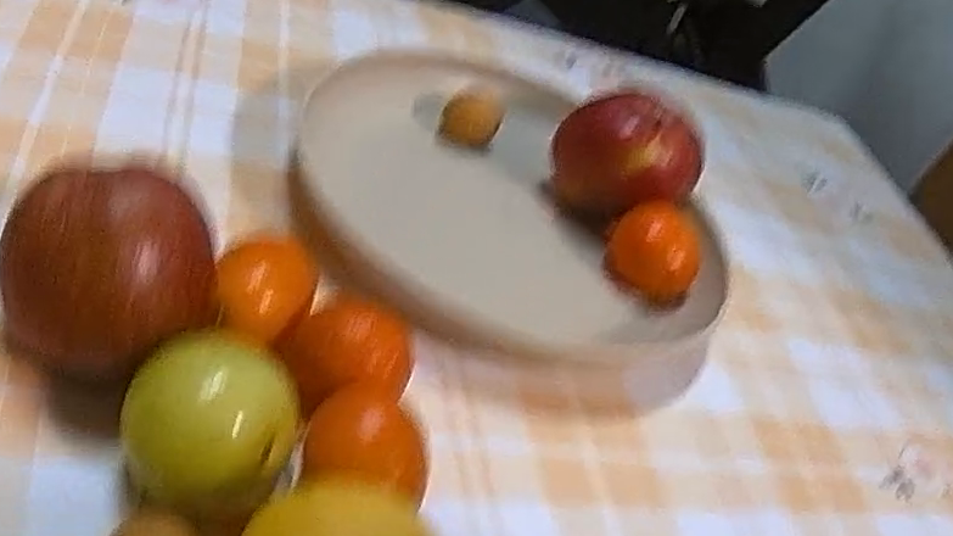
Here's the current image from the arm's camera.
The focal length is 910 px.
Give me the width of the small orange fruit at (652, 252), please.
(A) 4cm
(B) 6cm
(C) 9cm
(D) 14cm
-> (A)
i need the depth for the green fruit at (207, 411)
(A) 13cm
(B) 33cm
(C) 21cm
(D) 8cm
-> (C)
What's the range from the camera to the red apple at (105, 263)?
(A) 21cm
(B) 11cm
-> (A)
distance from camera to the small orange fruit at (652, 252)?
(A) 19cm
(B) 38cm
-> (B)
